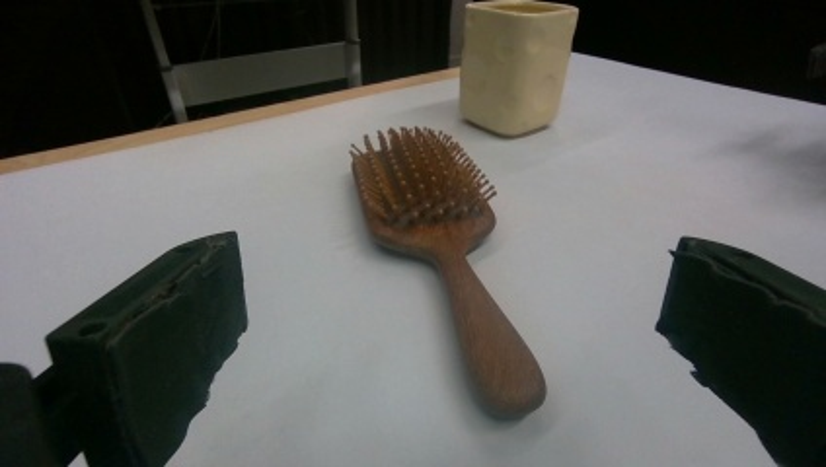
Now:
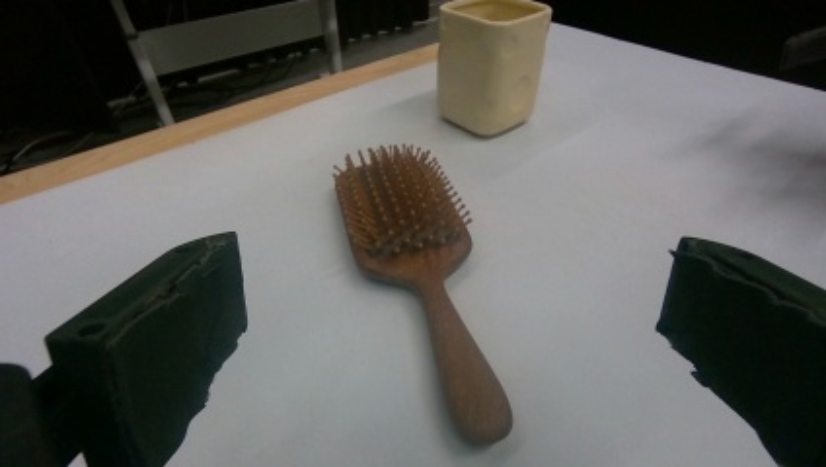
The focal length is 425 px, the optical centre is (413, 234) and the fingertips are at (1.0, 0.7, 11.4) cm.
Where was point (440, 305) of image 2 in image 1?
[461, 272]
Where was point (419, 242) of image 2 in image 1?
[440, 208]
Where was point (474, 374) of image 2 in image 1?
[500, 337]
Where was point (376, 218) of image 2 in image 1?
[394, 185]
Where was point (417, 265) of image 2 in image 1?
[436, 234]
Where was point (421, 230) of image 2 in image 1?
[442, 200]
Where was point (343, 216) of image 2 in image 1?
[359, 190]
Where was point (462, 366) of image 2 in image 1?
[486, 328]
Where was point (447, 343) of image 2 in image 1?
[468, 306]
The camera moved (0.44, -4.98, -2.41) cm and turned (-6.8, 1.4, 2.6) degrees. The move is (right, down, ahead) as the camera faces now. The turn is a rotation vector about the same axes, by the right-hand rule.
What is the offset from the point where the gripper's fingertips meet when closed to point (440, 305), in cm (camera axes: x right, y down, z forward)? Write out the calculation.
In image 1: (461, 272)
Lens distortion: small
With the camera's turn undone = (461, 272) rotated by (6.8, -1.4, -2.6) degrees = (451, 219)
Disparity in y = 219 - 305 = -86 px
Pixels from centre = 219 - 234 = -15 px
Depth = (focal length × move down - pixels from centre × move ahead) / disparity = (425 × (-4.98) - (-15) × (-2.41)) / (-86) = (-2116.5 - 36.15) / (-86) = -2152.65 / (-86) = 25.0 cm
Right of the camera = (x - centre x) × depth / focal length = (440 - 413) × 25.0 / 425 = 1.6 cm
Down from the camera = (y - centre y) × depth / focal length = (305 - 234) × 25.0 / 425 = 4.2 cm
From the fingertips = (right, down, depth) - fingertips = (1.6, 4.2, 25.0) - (1.0, 0.7, 11.4) = (0.6, 3.5, 13.6) cm
Between the fingers? no
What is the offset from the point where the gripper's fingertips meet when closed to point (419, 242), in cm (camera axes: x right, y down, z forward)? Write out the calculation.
In image 1: (440, 208)
Lens distortion: small
With the camera's turn undone = (440, 208) rotated by (6.8, -1.4, -2.6) degrees = (428, 156)
Disparity in y = 156 - 242 = -86 px
Pixels from centre = 156 - 234 = -78 px
Depth = (focal length × move down - pixels from centre × move ahead) / disparity = (425 × (-4.98) - (-78) × (-2.41)) / (-86) = (-2116.5 - 187.98) / (-86) = -2304.48 / (-86) = 26.8 cm
Right of the camera = (x - centre x) × depth / focal length = (419 - 413) × 26.8 / 425 = 0.4 cm
Down from the camera = (y - centre y) × depth / focal length = (242 - 234) × 26.8 / 425 = 0.5 cm
From the fingertips = (right, down, depth) - fingertips = (0.4, 0.5, 26.8) - (1.0, 0.7, 11.4) = (-0.6, -0.2, 15.4) cm
Between the fingers? no
